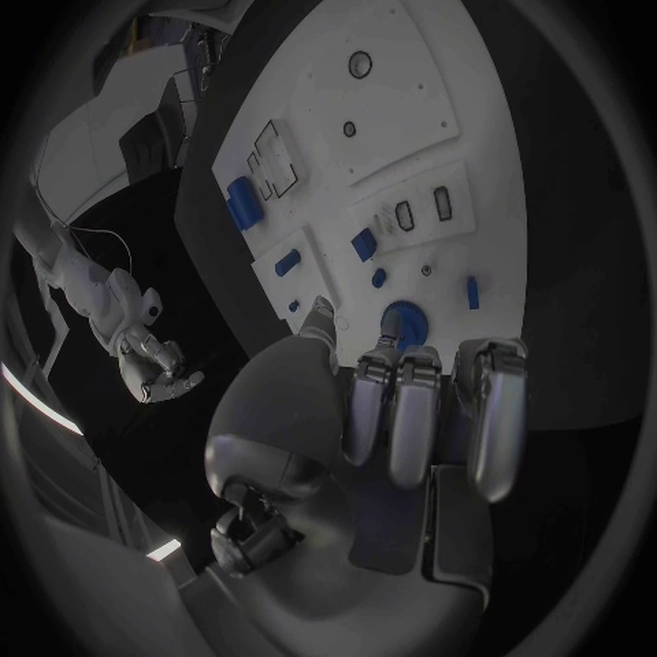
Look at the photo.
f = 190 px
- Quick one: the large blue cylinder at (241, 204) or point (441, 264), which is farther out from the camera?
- the large blue cylinder at (241, 204)
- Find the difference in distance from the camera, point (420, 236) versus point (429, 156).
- 38 mm
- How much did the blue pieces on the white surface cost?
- The photo doesn't show their price, so I can't tell.
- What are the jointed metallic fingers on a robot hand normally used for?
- They are normally used for gripping and handling objects.
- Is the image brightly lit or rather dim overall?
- It is rather dim overall, with very dark edges.
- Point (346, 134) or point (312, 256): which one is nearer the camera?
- point (346, 134)
